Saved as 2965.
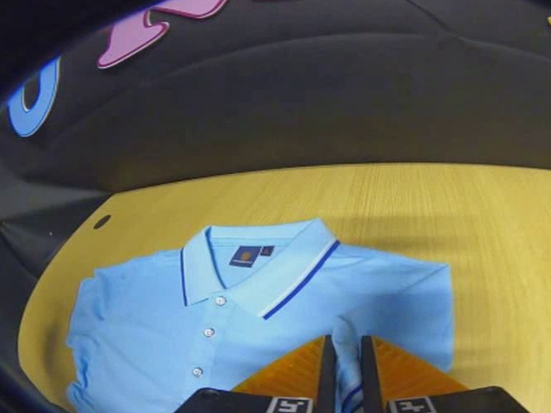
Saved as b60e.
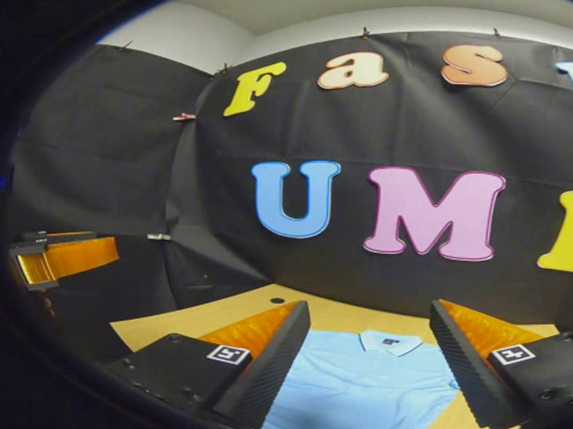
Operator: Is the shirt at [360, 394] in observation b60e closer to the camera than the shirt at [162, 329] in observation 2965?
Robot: no
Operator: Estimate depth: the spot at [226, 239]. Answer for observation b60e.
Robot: 91.4 centimetres
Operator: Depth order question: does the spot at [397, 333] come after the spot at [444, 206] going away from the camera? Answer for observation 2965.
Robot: no
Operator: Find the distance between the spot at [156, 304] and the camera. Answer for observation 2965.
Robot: 26.3 centimetres
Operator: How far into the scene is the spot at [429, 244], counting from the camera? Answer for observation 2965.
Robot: 22.5 centimetres
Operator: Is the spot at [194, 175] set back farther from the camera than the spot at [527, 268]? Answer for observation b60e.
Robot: yes
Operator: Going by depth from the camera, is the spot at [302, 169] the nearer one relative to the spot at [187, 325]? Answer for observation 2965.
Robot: no
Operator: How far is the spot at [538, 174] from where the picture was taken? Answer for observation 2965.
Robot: 24.6 centimetres
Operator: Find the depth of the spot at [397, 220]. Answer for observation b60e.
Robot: 60.9 centimetres
